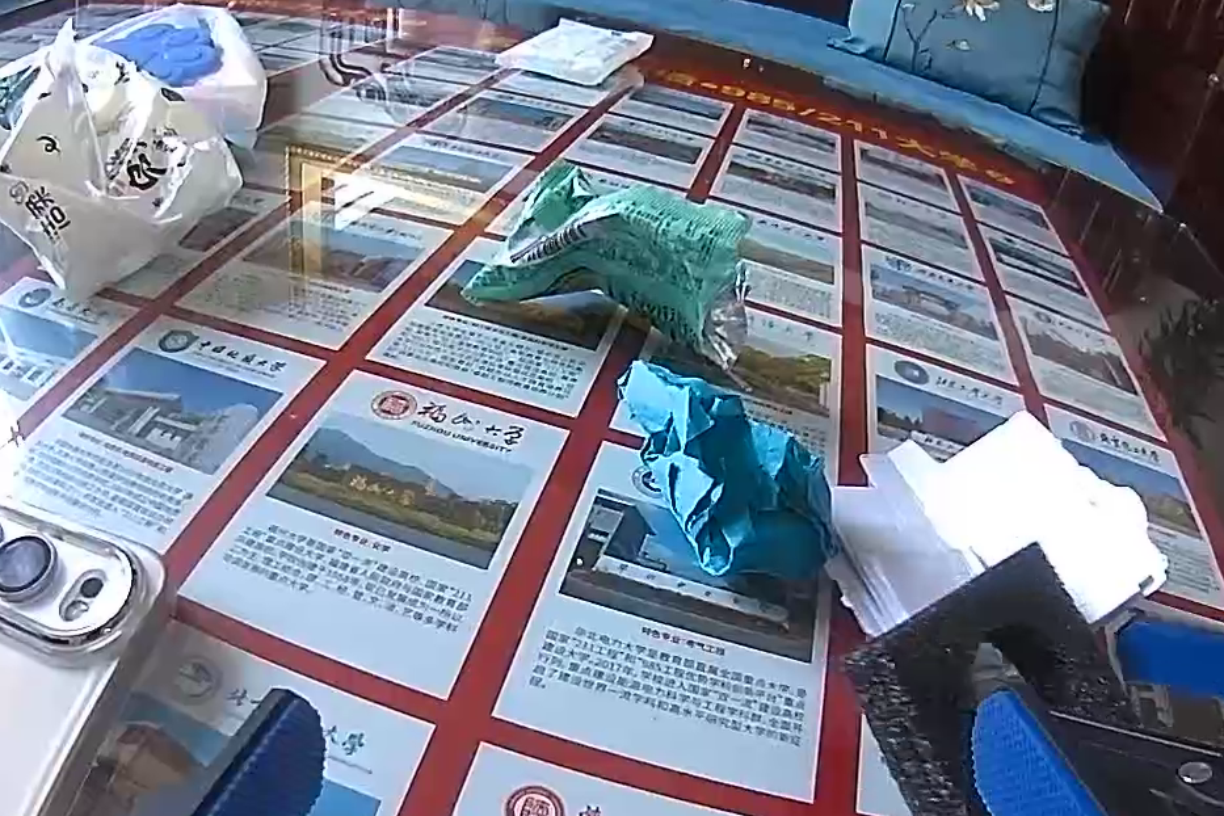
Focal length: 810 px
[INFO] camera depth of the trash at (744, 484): 18.7 cm.
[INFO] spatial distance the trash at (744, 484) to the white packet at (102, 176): 25.9 cm.
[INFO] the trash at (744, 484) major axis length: 5.7 cm.
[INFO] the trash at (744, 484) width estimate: 3.2 cm.
